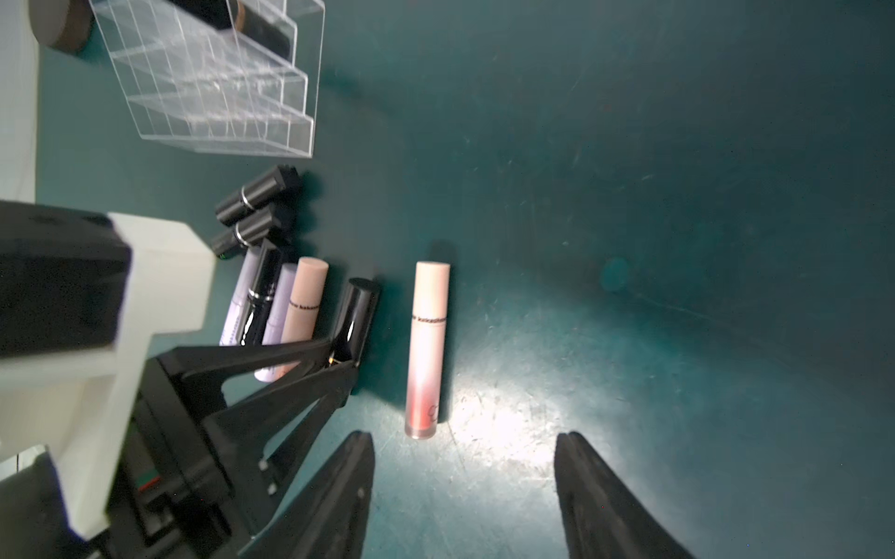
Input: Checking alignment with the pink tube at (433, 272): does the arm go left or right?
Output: In the photo, the pink tube at (433, 272) is found to the left of the gripper.
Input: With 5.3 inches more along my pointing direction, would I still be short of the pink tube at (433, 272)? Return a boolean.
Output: false
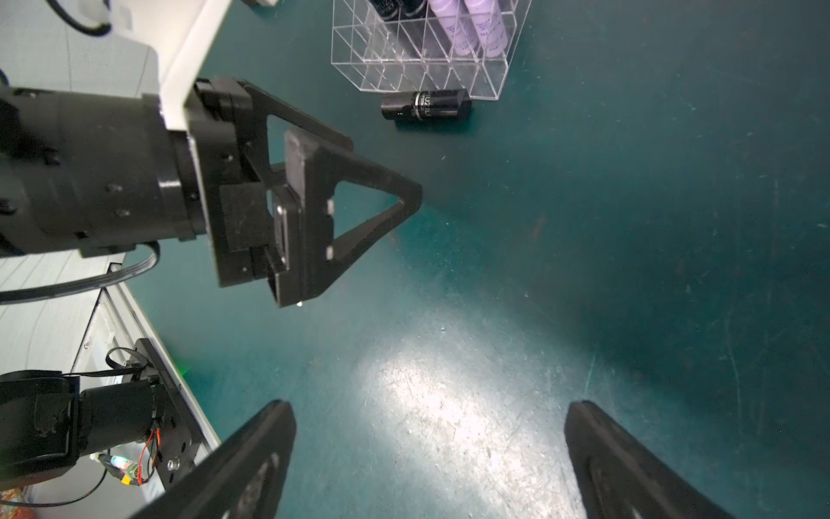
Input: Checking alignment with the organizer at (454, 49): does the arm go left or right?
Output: In the photo, the organizer is found to the right of the gripper.
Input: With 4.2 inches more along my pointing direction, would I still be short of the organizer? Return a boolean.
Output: true
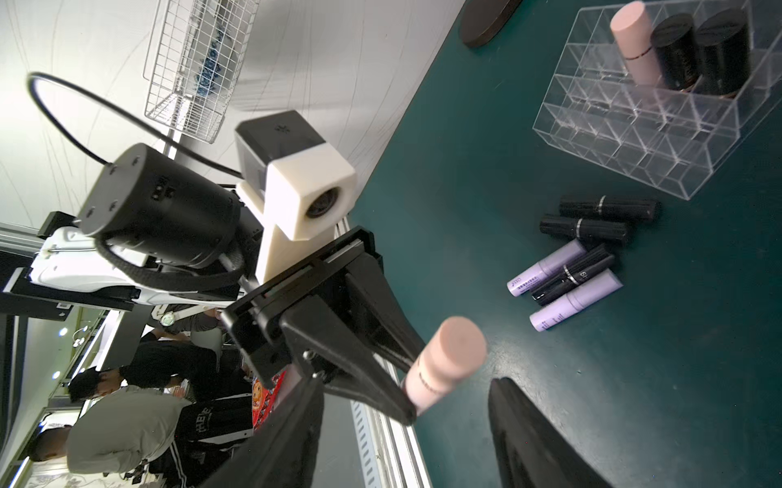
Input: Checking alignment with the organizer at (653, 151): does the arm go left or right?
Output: In the photo, the organizer at (653, 151) is found to the right of the gripper.
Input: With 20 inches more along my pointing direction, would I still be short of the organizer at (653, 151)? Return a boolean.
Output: false
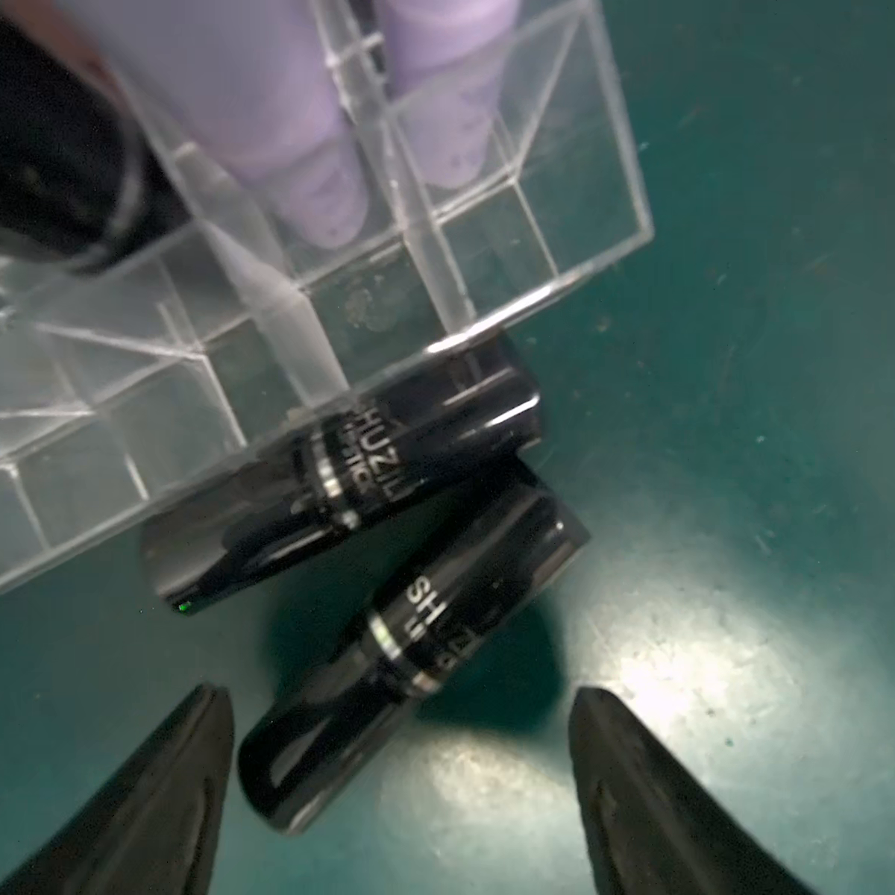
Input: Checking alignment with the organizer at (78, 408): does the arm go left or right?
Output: In the photo, the organizer is found to the left of the gripper.
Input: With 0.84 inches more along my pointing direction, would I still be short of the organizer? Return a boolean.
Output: true
